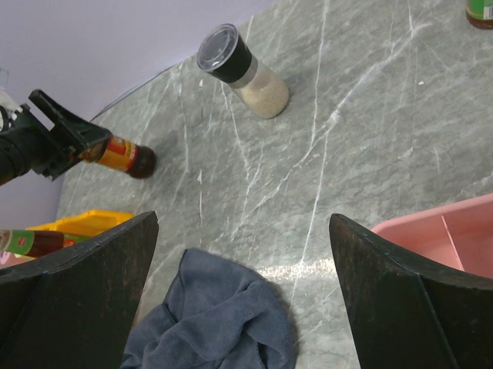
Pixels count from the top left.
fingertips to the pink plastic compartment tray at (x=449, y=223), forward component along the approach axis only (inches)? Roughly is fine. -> About 2 inches along the axis.
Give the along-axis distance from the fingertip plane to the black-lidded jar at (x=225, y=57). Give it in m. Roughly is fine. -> 0.25 metres more.
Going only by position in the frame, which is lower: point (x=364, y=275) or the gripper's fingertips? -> In the frame, point (x=364, y=275) appears lower than the gripper's fingertips.
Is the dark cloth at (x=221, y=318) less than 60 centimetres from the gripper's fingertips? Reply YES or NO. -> YES
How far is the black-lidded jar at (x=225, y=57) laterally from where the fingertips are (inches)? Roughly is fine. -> Roughly 1 inch left.
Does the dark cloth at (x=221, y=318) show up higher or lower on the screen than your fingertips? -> In the shot, the dark cloth at (x=221, y=318) appears lower than the fingertips.
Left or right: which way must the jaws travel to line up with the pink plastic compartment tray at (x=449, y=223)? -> Pretty sure it's right.
